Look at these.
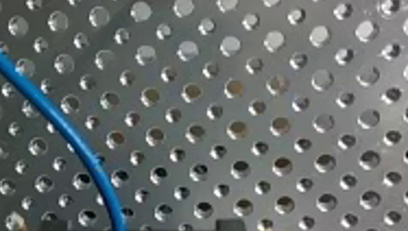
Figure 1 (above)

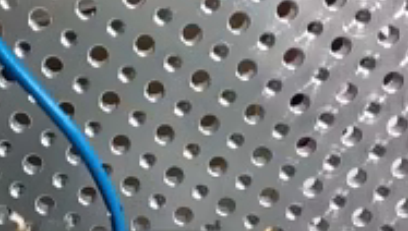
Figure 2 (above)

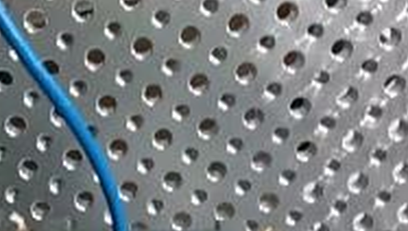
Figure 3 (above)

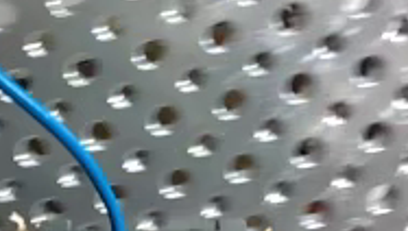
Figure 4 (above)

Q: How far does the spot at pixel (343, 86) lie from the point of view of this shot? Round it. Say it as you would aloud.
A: Twenty centimetres
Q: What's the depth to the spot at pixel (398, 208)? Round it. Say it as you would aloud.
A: Twenty-one centimetres
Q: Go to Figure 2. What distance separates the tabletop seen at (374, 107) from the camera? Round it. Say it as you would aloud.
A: Thirty centimetres
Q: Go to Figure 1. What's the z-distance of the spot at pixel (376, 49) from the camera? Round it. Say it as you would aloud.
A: Thirty-one centimetres
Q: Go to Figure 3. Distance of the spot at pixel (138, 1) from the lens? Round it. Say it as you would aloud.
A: Twenty-seven centimetres
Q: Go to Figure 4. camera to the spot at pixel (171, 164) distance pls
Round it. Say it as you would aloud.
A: Twenty centimetres
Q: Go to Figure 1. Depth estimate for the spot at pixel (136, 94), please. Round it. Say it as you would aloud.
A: Thirty-two centimetres
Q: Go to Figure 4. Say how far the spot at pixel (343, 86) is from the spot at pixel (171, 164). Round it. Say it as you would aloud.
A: Six centimetres
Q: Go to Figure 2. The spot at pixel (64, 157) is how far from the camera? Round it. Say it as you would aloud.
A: Twenty-nine centimetres
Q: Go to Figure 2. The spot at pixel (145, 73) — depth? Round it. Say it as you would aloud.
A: Twenty-eight centimetres
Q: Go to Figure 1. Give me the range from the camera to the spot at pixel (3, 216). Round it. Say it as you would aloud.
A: Thirty-three centimetres
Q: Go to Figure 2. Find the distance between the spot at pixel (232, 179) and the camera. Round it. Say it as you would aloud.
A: Thirty centimetres
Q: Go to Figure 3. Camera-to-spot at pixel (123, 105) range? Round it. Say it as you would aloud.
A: Twenty-eight centimetres
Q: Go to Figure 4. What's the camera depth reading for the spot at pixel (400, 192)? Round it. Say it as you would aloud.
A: Twenty-one centimetres
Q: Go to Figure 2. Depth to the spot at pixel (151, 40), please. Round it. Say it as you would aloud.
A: Twenty-nine centimetres
